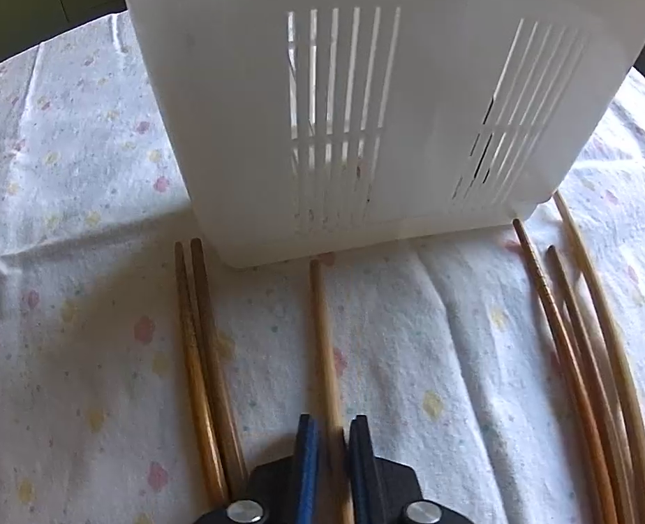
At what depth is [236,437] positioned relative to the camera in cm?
12.1

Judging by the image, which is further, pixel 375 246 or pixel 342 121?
pixel 375 246

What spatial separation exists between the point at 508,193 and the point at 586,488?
0.358ft

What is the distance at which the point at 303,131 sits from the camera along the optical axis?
10.4cm

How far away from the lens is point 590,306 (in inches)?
5.87

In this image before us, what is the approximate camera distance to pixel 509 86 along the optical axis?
0.329 ft

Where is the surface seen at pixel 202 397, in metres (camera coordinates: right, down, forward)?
(-0.037, 0.041, 0.125)

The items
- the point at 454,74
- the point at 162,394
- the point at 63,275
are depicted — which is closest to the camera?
the point at 454,74

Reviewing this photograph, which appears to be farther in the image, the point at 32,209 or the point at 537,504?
the point at 32,209

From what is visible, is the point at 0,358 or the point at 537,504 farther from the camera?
the point at 0,358

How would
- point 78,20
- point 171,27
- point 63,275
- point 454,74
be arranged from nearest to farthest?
1. point 171,27
2. point 454,74
3. point 63,275
4. point 78,20

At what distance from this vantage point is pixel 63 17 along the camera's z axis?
121.8 centimetres

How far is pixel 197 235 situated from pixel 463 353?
0.107 m

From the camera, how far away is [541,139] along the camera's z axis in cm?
12.1

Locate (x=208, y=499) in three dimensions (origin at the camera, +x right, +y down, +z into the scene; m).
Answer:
(-0.035, 0.069, 0.110)

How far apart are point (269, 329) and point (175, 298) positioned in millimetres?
37

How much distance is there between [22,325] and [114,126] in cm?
11.5

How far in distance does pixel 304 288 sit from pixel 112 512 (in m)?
0.100

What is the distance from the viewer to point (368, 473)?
0.281ft

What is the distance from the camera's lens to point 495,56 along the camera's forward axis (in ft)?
0.299

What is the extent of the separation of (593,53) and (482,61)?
36 millimetres

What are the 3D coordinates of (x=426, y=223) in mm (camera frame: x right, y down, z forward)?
(37, -14, 153)

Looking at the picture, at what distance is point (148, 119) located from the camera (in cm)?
20.5
